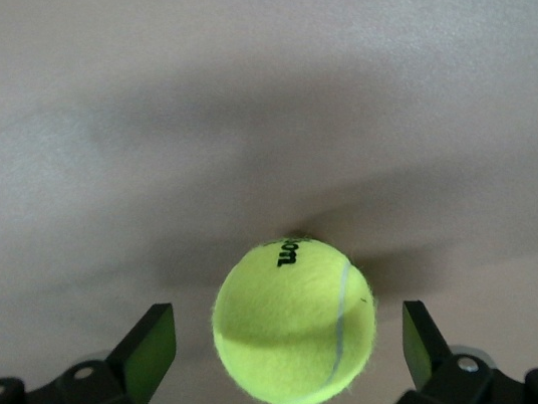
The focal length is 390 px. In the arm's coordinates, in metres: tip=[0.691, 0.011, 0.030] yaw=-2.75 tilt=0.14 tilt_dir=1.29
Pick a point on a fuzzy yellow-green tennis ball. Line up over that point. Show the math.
Fuzzy yellow-green tennis ball: pixel (294, 321)
Going straight down, the gripper lands at: (289, 309)
Error right in the image: about 0.005 m
Error up in the image: about 0.008 m, ignoring height (the point only appears below the landing spot because of the viewpoint)
Image right, in the arm's axes = (cos(yaw), sin(yaw)) = (cos(-2.75), sin(-2.75)) = (-0.924, -0.382)
Image up, in the arm's axes = (-sin(yaw), cos(yaw)) = (0.382, -0.924)
Move = error right * image right + error up * image up = 0.005 * (-0.924, -0.382) + 0.008 * (0.382, -0.924) = (-0.002, -0.009) m
Goal = tip + move = (0.691, 0.011) + (-0.002, -0.009) = (0.689, 0.002) m
Distance to move = sqrt((-0.002)^2 + (-0.009)^2) = 0.009 m
Already lined up (within 0.02 m)? 0.009 < 0.02, so yes
